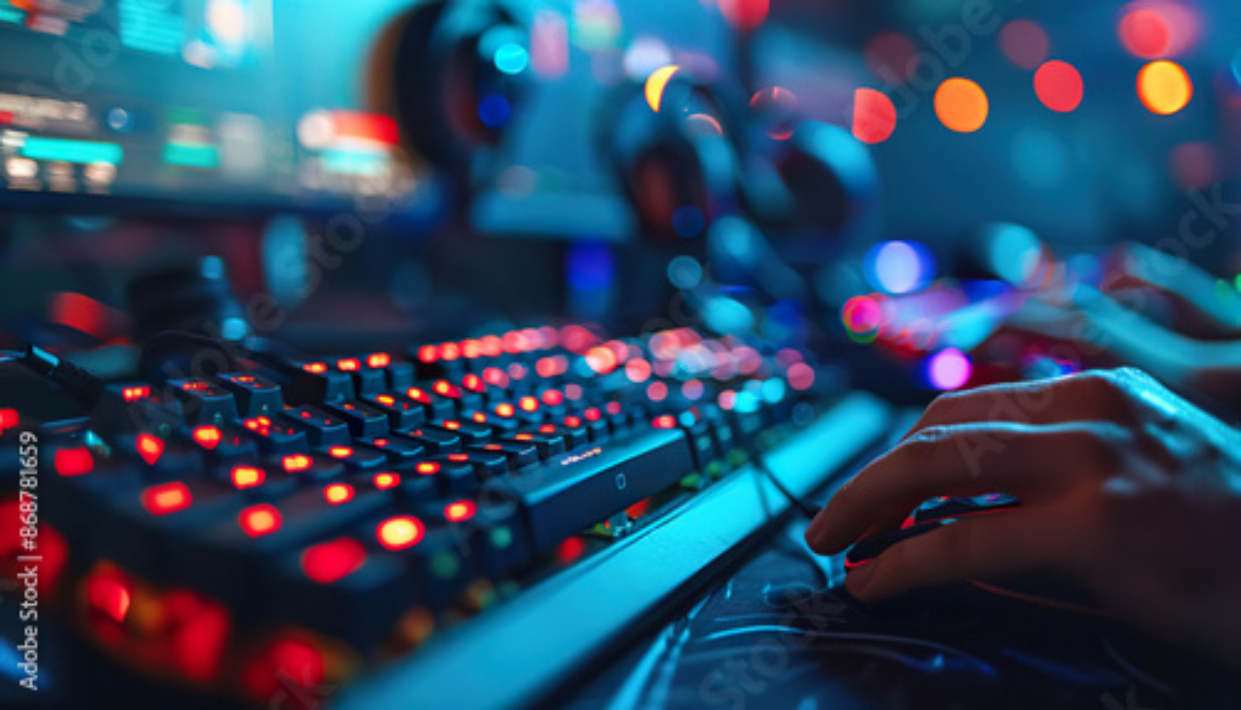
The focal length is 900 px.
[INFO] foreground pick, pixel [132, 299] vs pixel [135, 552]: pixel [135, 552]
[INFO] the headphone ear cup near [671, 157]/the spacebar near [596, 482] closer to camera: spacebar
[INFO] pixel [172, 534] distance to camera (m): 0.17
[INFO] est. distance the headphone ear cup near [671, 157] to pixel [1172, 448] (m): 0.38
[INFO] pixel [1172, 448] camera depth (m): 0.24
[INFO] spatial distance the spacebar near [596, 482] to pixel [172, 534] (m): 0.11
